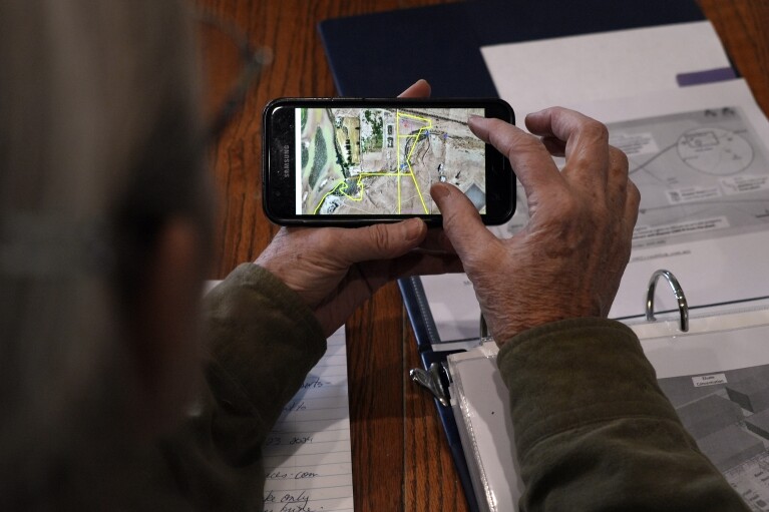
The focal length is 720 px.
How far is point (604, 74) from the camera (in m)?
0.902
